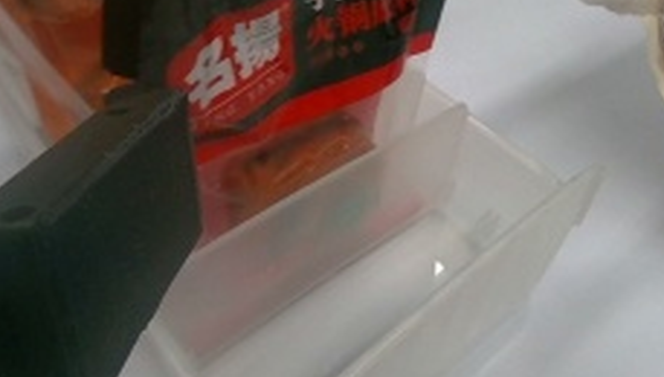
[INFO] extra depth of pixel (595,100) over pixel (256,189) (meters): 0.125
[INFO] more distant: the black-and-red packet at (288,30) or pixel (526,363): pixel (526,363)
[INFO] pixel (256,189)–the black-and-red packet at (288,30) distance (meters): 0.055
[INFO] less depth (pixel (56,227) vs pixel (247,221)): pixel (56,227)
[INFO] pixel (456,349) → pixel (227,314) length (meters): 0.077
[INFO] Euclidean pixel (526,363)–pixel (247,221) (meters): 0.117
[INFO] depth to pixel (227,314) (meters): 0.221
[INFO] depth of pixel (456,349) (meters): 0.201
